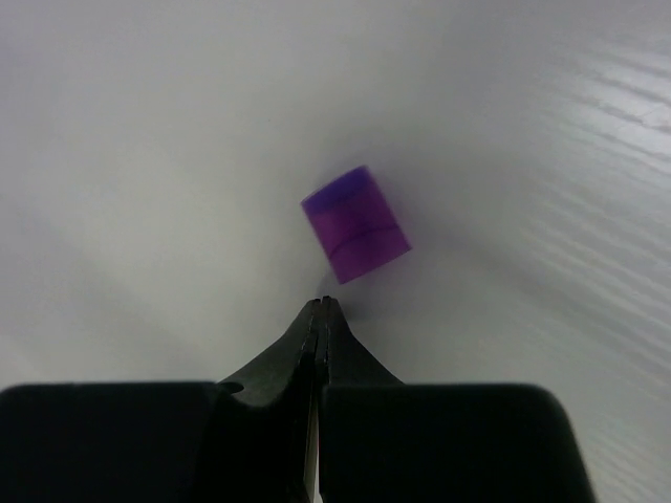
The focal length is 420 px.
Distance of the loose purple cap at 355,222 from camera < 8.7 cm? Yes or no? No.
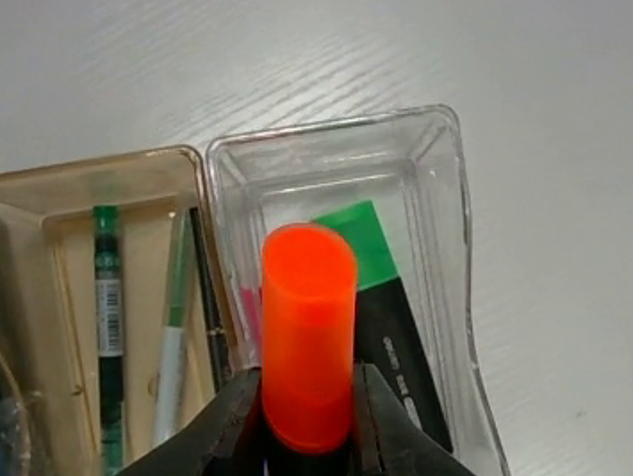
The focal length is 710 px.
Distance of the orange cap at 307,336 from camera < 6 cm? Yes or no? No.
